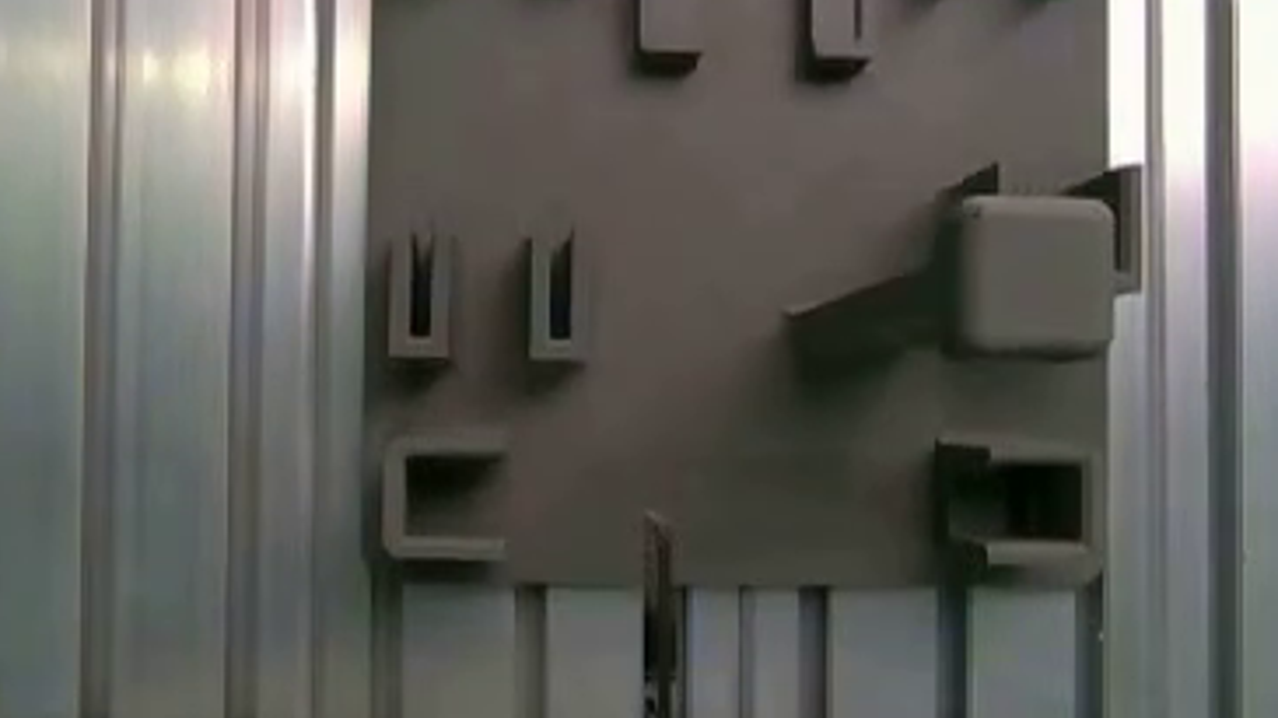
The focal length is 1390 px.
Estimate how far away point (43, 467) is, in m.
0.377
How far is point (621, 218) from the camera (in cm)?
38.0
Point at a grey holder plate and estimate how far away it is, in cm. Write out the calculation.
Location: (754, 229)
Edge pixels: (373, 189), (1136, 200)
Apparent span = √((1136 − 373)² + (200 − 189)²) = 763 px
True span ≈ 19.9 cm
Depth = focal length × true span ÷ apparent span = 1390 × 19.9 ÷ 763 = 36.3 cm
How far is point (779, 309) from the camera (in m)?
0.381
